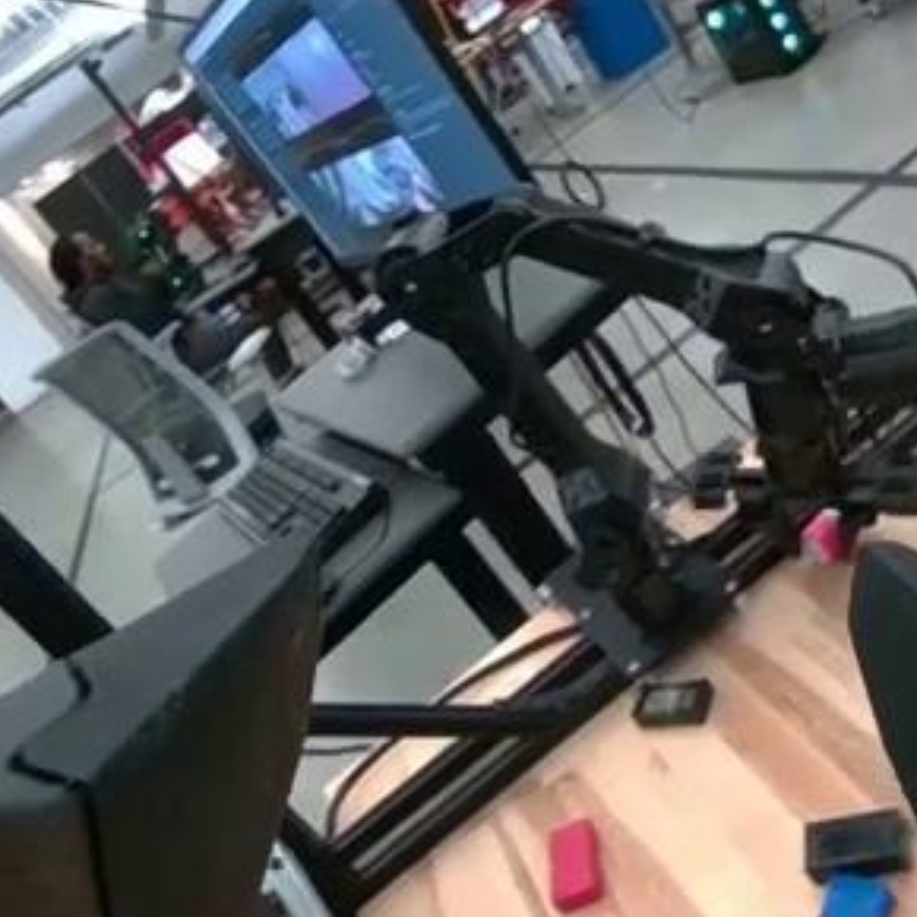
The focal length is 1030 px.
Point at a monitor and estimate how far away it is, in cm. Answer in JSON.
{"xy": [336, 90], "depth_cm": 123.6}
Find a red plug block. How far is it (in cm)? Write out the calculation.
Pixel: (573, 842)
Edges: (577, 820), (577, 909)
Size in pixels = 909 − 820 = 89 px
Actual size ≈ 6.3 cm
Depth = focal length × actual size / size in pixels = 1030 × 6.3 / 89 = 72.9 cm
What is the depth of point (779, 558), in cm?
90.6
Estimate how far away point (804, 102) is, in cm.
480.4
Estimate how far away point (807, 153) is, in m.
4.246
